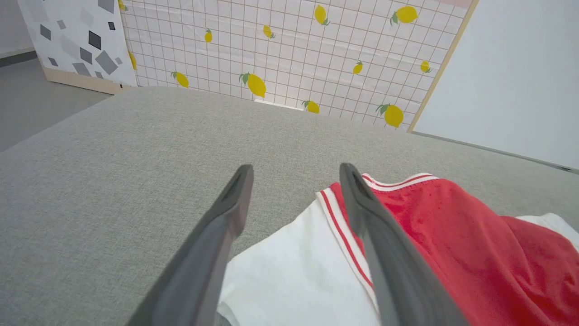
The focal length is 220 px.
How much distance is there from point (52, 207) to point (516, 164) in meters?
0.687

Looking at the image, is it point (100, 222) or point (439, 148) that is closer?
point (100, 222)

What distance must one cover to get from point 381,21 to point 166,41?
81.2 centimetres

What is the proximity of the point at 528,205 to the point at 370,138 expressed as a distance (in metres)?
0.234

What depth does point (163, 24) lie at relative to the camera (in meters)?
0.829

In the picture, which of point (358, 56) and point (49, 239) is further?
point (358, 56)

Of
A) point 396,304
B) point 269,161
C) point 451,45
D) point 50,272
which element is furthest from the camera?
point 451,45

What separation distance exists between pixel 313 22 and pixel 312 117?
0.515 meters

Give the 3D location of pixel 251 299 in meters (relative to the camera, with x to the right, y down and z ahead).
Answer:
(-0.027, 0.107, 0.159)

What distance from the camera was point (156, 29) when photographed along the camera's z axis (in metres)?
0.842

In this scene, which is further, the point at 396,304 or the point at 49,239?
the point at 49,239

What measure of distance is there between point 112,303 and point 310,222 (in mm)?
160

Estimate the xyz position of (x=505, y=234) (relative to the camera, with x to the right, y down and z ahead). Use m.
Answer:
(0.201, 0.074, 0.194)

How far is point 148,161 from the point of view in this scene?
0.823 feet

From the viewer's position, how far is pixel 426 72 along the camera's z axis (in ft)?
2.584

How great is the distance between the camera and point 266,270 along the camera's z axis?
0.576ft

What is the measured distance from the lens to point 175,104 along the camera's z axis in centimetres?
37.7

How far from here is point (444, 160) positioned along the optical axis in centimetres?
35.5

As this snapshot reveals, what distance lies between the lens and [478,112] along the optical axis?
3.307 ft

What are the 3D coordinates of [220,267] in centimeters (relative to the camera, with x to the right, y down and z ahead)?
(-2.1, 3.5, 6.8)

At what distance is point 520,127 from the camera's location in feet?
3.325

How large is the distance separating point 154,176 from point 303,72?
0.741 m

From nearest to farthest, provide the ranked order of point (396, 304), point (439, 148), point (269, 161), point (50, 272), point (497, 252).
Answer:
point (396, 304)
point (50, 272)
point (497, 252)
point (269, 161)
point (439, 148)
